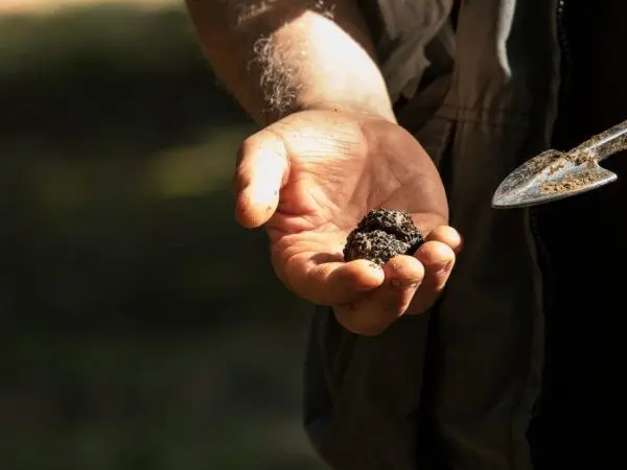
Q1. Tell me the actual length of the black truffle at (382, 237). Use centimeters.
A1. approximately 3.9 cm

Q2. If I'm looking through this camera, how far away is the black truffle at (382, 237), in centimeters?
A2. approximately 73.9 cm

